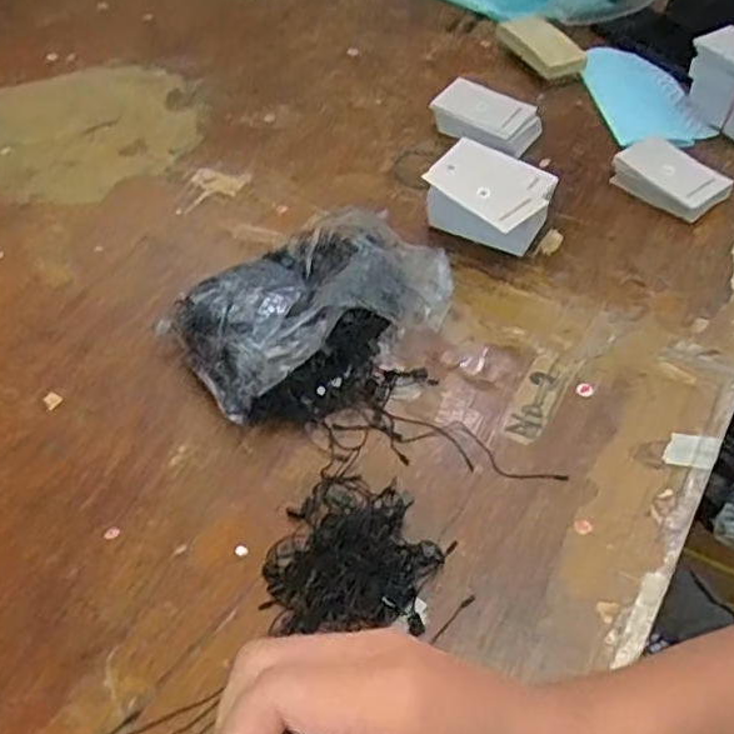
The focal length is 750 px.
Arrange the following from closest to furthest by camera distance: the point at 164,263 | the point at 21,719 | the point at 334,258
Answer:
the point at 21,719
the point at 334,258
the point at 164,263

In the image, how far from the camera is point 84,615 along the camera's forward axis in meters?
0.39

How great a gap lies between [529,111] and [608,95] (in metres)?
0.10

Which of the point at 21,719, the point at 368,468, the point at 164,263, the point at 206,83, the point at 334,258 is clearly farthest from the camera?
the point at 206,83

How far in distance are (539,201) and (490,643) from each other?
0.30 metres

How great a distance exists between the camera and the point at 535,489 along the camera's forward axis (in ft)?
1.42

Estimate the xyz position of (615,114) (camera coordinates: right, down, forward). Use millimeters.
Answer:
(234, -237, 688)

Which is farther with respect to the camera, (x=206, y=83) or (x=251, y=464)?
(x=206, y=83)

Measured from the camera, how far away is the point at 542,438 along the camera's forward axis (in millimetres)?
455

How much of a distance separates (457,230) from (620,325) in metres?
0.14

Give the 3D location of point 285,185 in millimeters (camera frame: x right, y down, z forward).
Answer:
(-67, -151, 624)

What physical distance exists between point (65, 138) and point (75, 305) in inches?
8.31

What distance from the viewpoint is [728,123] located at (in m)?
0.64

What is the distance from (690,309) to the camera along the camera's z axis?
1.697 ft

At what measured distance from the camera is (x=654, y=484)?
42.9 centimetres

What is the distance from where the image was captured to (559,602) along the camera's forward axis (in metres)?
0.39

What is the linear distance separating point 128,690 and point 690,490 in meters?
0.32

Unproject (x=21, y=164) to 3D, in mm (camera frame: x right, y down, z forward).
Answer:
(-292, -172, 646)

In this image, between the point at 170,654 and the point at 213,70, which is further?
the point at 213,70

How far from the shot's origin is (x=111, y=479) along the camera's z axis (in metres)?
0.45

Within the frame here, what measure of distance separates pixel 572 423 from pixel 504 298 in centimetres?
11.4

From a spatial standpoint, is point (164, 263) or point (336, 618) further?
point (164, 263)

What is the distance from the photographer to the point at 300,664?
0.791 feet
